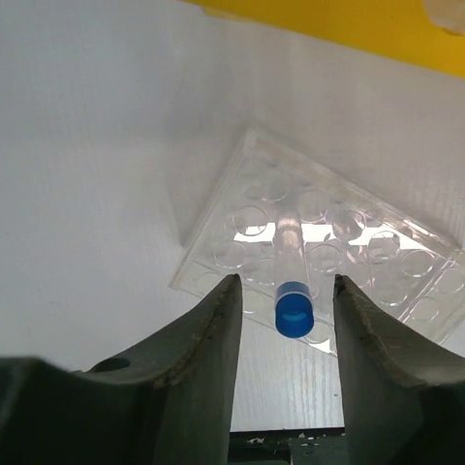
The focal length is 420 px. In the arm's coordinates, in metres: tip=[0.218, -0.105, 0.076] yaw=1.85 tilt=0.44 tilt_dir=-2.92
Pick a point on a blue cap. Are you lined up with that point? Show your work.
Blue cap: pixel (294, 304)
Going straight down, the gripper lands at: (285, 212)
Gap right in the image ≈ 0.002 m
Gap up in the image ≈ -0.013 m
Image right, in the arm's axes = (cos(yaw), sin(yaw)) = (cos(1.85), sin(1.85)) = (-0.276, 0.961)
Image up, in the arm's axes = (-sin(yaw), cos(yaw)) = (-0.961, -0.276)
Move = gap right × image right + gap up × image up = 0.002 × (-0.276, 0.961) + (-0.013) × (-0.961, -0.276) = (0.012, 0.006) m
Goal = tip + move = (0.218, -0.105) + (0.012, 0.006) = (0.230, -0.099) m
Length of the move = √(0.012² + 0.006²) = 0.013 m
Lined up (within 0.02 m)? 0.013 < 0.02, so yes
